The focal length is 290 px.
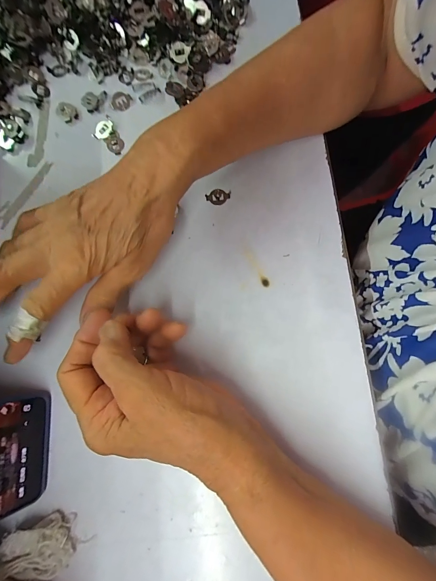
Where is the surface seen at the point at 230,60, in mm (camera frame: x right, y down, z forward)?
(13, -236, 301)

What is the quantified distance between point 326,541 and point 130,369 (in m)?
0.143

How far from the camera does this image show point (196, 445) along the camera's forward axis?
0.156 m

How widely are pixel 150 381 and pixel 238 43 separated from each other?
1.142 ft

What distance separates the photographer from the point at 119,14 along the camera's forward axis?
11.21 inches

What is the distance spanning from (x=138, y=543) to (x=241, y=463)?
0.131m

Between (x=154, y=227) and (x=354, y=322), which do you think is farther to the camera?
(x=354, y=322)

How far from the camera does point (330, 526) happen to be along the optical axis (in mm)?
169

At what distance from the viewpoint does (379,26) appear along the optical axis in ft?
0.744

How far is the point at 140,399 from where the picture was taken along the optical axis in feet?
0.505

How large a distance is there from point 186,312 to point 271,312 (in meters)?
0.073

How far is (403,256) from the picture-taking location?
258 millimetres

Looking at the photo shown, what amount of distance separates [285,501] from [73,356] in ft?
0.511

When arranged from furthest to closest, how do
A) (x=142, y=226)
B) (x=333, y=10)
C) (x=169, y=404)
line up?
(x=333, y=10) > (x=142, y=226) > (x=169, y=404)

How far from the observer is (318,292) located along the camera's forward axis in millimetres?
252

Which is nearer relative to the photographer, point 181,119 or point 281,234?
point 181,119

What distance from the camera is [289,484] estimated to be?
0.174m

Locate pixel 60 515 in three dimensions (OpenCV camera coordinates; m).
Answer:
(-0.117, 0.167, 0.218)

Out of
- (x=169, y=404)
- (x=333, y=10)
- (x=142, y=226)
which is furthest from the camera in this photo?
(x=333, y=10)

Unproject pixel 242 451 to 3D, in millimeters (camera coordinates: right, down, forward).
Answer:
(14, 89, 163)

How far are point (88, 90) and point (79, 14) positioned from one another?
0.235 ft

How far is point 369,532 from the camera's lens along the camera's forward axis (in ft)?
0.586
